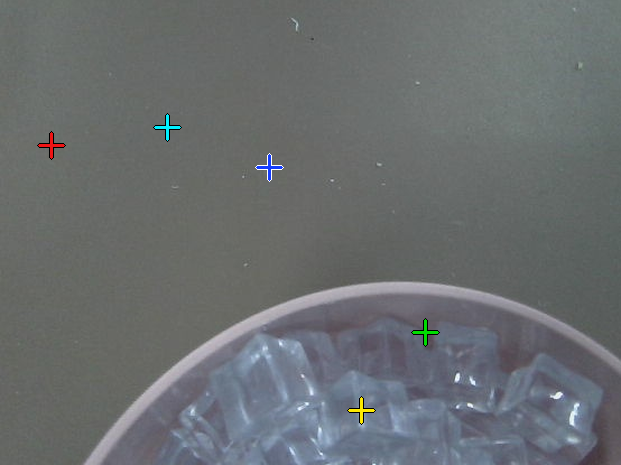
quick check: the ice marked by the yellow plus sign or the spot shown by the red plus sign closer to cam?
ice marked by the yellow plus sign

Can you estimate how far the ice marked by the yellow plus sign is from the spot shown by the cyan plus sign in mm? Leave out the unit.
163

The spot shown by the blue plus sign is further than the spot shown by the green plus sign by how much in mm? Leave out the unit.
88

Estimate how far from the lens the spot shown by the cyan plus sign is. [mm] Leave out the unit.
250

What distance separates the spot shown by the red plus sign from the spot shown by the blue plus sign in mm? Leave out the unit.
102

